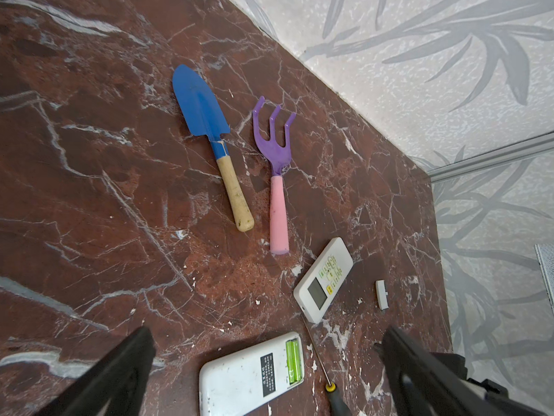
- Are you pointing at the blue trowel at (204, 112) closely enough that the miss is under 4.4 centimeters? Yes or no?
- No.
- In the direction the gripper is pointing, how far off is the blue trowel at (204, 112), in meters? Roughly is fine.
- 0.25 meters.
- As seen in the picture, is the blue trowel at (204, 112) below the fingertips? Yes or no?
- No.
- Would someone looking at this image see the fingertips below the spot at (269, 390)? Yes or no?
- No.
